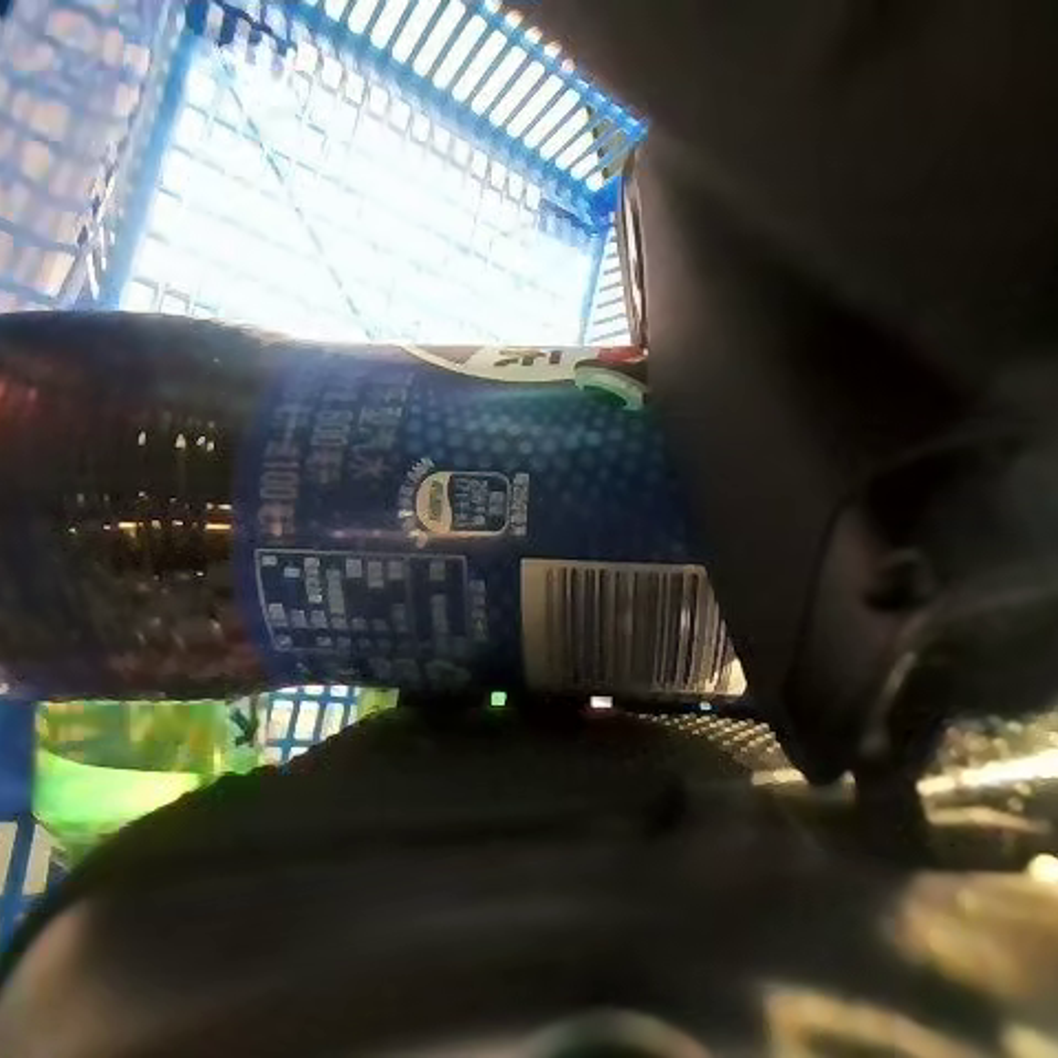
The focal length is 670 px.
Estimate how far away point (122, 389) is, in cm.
7.0
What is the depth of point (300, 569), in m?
0.069
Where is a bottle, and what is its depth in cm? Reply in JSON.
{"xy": [164, 505], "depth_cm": 6.8}
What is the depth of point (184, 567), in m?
0.069
